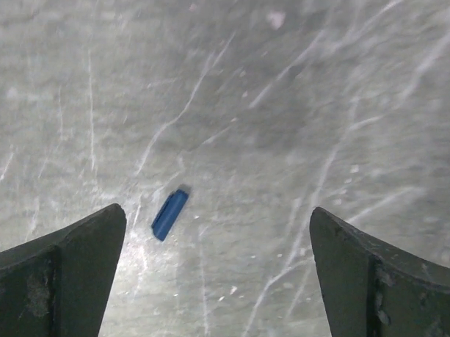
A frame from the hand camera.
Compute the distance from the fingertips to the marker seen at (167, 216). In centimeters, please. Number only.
11.3
